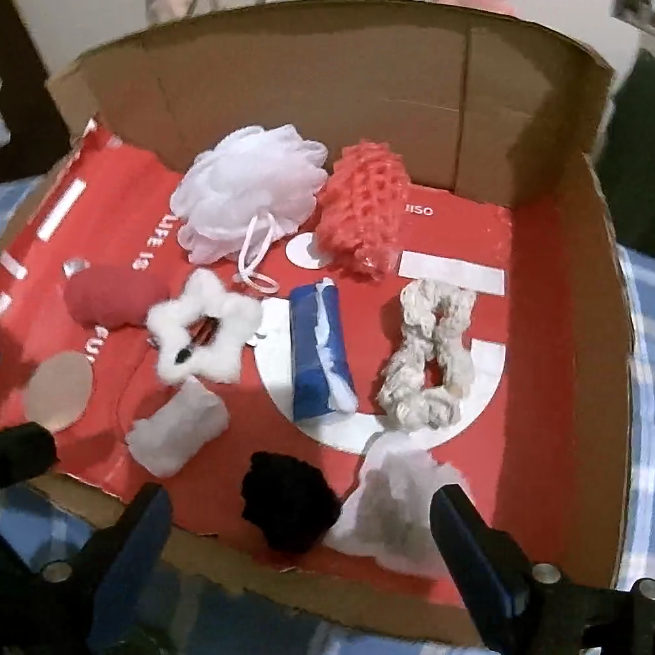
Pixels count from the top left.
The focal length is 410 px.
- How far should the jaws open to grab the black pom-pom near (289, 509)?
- That'd be about 4.0 cm.
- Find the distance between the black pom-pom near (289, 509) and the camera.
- Roughly 14.8 cm from the viewpoint.
